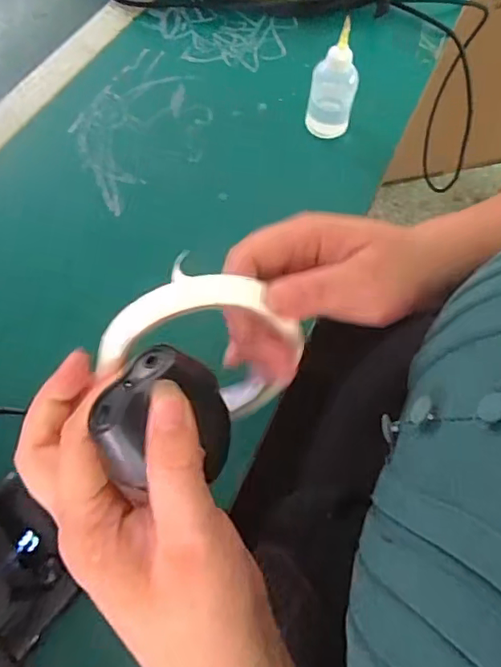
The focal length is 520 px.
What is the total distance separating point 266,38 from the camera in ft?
1.535

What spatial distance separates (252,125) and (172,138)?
7.2cm

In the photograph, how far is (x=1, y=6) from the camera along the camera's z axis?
49.5cm

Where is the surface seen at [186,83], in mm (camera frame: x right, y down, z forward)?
(-61, -234, 450)

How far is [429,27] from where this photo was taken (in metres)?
0.468

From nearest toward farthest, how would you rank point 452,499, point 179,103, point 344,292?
1. point 452,499
2. point 344,292
3. point 179,103

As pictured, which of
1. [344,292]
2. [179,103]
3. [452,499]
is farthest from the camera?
[179,103]

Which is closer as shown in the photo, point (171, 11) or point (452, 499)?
point (452, 499)

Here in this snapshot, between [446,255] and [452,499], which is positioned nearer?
[452,499]

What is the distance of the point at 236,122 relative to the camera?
1.433ft

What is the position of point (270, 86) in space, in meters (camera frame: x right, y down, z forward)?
(0.019, -0.233, 0.451)

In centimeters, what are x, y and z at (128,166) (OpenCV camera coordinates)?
(-10.3, -14.3, 42.4)

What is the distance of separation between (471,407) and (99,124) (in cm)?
37.5

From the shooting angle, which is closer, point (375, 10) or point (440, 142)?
point (375, 10)

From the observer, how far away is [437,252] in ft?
0.927

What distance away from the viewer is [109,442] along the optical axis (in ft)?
0.748

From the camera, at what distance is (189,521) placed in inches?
8.85

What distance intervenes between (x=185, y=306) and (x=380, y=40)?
0.392 m

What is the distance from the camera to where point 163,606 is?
0.230 meters

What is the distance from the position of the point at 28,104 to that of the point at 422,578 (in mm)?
455

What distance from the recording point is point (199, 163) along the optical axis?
42.6 centimetres

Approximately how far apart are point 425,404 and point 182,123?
1.062 ft

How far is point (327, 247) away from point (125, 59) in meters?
0.330
